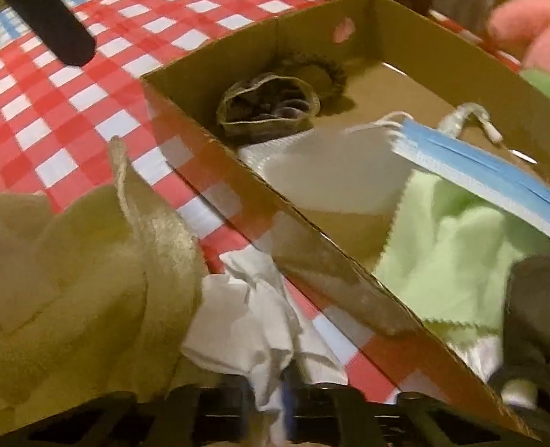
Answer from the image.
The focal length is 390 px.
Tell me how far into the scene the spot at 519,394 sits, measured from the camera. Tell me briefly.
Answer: About 125 millimetres.
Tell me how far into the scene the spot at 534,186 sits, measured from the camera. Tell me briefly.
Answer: About 195 millimetres.
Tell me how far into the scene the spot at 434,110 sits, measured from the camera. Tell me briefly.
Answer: About 278 millimetres.
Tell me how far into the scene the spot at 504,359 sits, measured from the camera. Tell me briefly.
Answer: About 130 millimetres.
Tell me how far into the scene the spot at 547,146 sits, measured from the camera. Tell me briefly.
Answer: About 233 millimetres.
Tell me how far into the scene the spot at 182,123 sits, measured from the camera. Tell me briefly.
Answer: About 176 millimetres.
